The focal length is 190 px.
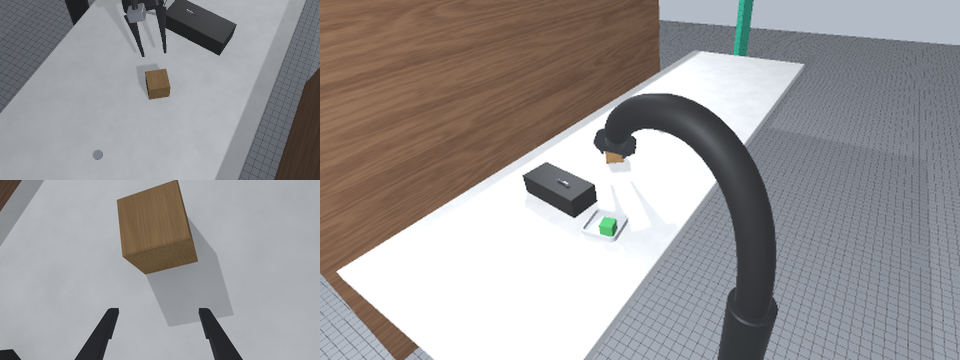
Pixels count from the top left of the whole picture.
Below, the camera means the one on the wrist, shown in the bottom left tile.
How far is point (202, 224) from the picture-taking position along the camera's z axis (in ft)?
0.652

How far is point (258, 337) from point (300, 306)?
0.042 metres

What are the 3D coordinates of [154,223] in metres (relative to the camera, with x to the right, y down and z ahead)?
(-0.004, -0.036, 0.150)

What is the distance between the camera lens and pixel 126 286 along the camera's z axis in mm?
202

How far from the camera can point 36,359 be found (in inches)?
8.10

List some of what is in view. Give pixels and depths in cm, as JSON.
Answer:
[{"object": "block", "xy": [156, 229], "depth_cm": 14.8}]

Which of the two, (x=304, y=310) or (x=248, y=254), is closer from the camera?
(x=304, y=310)

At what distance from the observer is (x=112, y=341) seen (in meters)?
0.189

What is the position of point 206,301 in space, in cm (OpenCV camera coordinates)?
(4.3, 2.8, 17.5)

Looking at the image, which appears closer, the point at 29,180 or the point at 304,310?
the point at 304,310

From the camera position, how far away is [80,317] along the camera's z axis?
0.206 meters

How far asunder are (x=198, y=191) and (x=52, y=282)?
20.0 cm

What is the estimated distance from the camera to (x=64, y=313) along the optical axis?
0.699ft

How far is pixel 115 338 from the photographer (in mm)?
189

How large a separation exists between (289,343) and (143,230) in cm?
14.4

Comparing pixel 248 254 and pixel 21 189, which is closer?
pixel 248 254

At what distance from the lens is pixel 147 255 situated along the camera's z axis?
155 millimetres

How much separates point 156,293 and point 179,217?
0.262 feet
